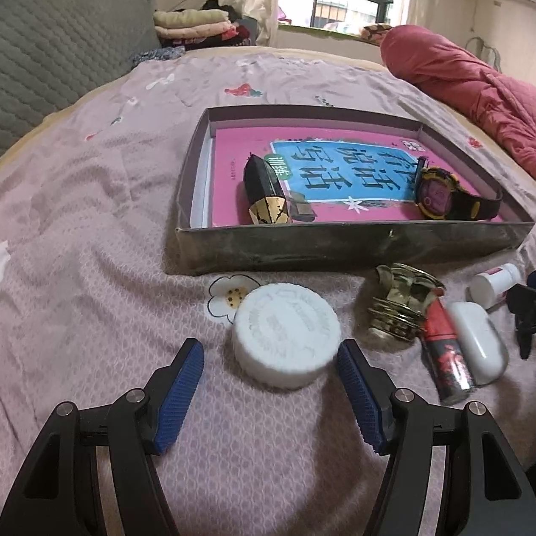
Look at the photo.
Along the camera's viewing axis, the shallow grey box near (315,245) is 13 centimeters out.
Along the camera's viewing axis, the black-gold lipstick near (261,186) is 16 centimeters out.
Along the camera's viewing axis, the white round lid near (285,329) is 11 centimeters out.
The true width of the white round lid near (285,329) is 5 centimeters.
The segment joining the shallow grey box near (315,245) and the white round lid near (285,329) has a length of 5 centimeters.
